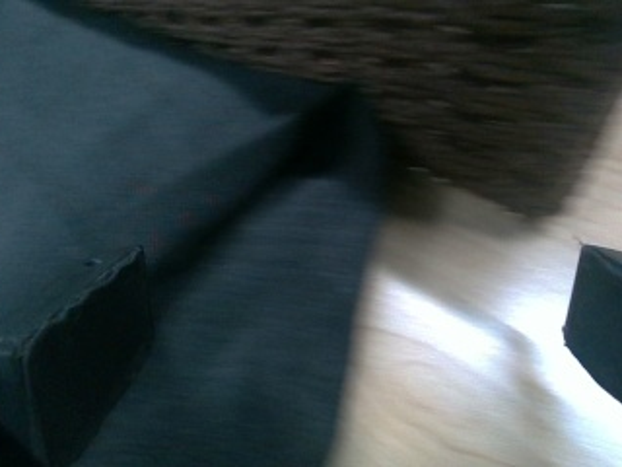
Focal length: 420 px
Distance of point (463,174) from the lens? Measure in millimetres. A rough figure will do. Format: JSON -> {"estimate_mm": 137}
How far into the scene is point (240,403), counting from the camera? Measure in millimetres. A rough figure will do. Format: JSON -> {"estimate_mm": 113}
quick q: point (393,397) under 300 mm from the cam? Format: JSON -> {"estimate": true}
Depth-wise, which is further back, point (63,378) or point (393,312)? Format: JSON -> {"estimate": "point (393,312)"}
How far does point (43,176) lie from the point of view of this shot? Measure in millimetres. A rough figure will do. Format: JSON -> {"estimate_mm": 173}
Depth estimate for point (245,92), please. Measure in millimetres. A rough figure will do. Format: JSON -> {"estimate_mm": 166}
